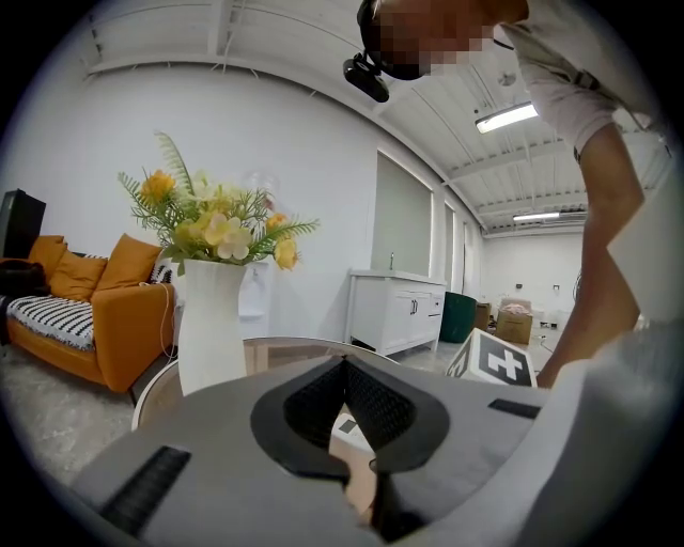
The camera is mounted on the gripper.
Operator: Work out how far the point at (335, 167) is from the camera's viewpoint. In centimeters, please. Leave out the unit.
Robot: 146.5
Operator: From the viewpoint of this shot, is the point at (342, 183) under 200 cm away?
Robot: yep
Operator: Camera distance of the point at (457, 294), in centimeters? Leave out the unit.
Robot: 172.5
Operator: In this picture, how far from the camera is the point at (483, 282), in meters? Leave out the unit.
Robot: 3.862
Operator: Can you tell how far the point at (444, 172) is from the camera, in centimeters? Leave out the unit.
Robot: 233.7
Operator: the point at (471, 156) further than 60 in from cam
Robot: yep
